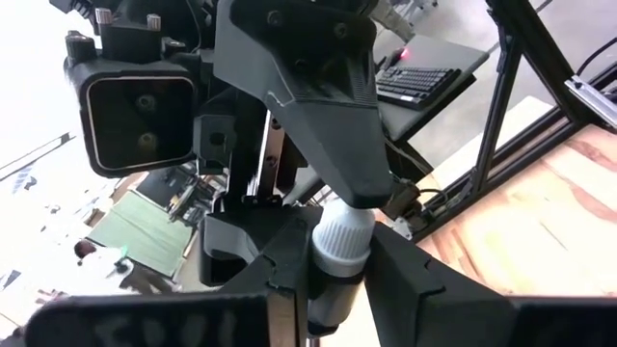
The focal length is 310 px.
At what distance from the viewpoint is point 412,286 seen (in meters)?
0.07

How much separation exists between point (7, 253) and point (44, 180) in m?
0.96

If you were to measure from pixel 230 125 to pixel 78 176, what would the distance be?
17.073 ft

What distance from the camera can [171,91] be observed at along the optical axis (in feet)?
0.45

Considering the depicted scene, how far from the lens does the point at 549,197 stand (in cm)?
53.9

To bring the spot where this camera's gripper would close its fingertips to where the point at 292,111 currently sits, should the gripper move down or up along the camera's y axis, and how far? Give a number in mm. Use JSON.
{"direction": "up", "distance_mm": 38}

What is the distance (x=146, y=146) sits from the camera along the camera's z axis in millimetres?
140

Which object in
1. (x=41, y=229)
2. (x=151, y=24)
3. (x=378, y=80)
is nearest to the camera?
(x=151, y=24)

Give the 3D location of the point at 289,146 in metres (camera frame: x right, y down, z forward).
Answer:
(-0.011, -0.015, 0.156)

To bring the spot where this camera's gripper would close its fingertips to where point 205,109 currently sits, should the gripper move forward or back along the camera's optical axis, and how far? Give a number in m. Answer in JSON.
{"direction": "forward", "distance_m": 0.027}

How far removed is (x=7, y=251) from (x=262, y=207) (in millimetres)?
5229

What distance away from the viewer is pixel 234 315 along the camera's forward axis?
36mm

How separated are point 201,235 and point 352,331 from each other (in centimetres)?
64.0

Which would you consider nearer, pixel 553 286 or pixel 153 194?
pixel 553 286

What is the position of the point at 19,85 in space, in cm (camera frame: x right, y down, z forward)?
(-345.2, -107.8, 366.2)

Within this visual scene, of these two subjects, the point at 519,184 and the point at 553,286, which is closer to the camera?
the point at 553,286

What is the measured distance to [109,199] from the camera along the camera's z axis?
4378mm

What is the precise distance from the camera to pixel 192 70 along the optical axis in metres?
0.14

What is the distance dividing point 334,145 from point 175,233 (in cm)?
453.3

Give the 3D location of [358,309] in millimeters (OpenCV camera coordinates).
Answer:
(109, 312, 726)

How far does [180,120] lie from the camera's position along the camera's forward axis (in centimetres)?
14.5

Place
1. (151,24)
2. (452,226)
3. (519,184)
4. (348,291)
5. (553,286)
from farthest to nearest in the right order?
(452,226)
(519,184)
(553,286)
(151,24)
(348,291)

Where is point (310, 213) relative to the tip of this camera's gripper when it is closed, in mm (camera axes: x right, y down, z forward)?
(-10, 0, 50)

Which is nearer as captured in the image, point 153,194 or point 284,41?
point 284,41

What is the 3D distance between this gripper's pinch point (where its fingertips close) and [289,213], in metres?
0.06

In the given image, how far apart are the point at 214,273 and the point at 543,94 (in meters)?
0.81

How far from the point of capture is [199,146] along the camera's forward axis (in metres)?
0.14
